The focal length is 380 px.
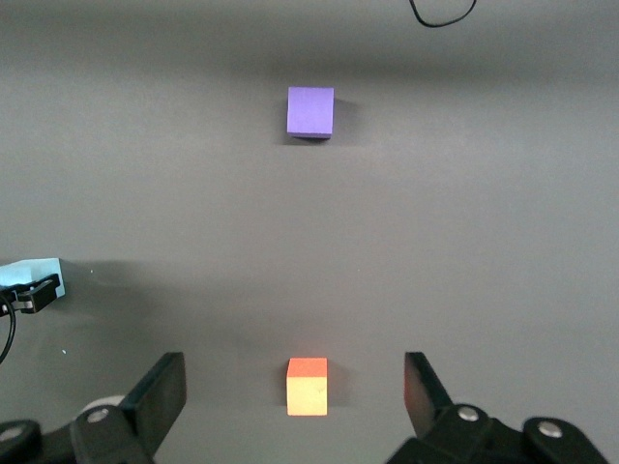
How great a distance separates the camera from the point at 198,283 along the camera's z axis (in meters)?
0.603

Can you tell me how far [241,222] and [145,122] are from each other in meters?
0.211

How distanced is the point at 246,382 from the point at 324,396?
0.145 metres

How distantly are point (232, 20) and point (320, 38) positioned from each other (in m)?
0.132

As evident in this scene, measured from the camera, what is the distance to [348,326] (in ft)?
1.984

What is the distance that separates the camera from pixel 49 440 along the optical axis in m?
0.104

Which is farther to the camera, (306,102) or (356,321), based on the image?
(356,321)

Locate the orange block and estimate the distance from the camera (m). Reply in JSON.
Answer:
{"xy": [309, 386], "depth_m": 0.556}

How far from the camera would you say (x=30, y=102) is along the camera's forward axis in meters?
0.571

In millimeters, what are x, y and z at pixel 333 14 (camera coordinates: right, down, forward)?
(31, -319, 540)

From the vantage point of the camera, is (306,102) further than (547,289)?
No

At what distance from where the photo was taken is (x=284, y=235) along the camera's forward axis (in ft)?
1.927

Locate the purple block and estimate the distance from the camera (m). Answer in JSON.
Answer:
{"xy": [310, 111], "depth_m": 0.502}

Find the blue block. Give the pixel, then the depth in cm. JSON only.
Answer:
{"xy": [30, 273], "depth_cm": 55.0}

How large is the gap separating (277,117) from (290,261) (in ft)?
0.728

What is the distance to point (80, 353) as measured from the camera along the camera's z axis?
2.058 ft

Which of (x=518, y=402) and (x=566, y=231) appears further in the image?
(x=518, y=402)

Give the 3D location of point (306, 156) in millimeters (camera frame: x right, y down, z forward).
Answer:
(-9, -118, 569)

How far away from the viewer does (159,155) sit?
0.576 meters

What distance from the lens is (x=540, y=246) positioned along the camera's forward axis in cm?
57.7
